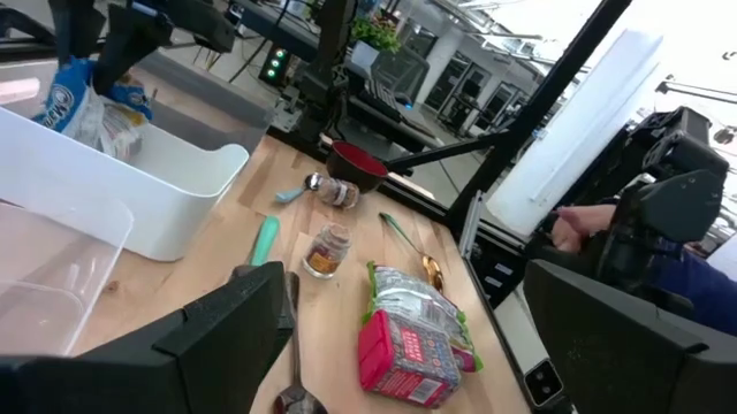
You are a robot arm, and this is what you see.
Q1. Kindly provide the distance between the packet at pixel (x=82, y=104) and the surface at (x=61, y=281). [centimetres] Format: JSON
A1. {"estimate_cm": 15.0}

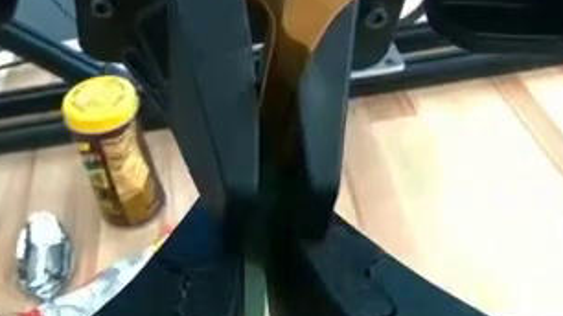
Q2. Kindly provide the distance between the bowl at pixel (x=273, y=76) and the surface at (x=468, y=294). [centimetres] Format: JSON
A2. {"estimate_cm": 32.9}

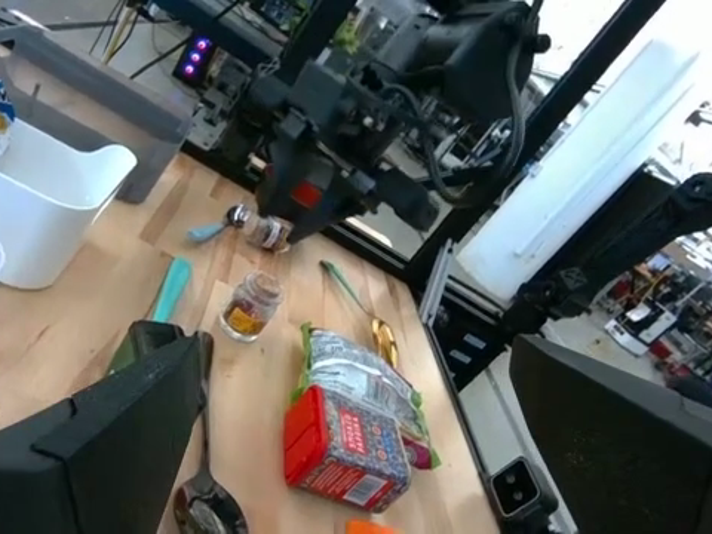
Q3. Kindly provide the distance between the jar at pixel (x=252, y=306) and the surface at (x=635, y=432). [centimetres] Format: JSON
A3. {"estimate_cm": 36.7}

